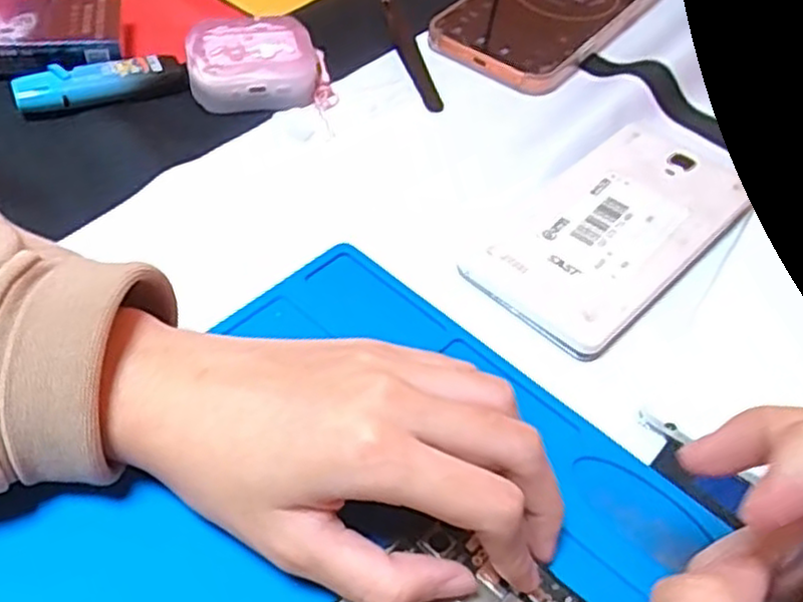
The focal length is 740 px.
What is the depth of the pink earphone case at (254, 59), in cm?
38.1
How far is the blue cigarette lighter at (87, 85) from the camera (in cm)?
37.8
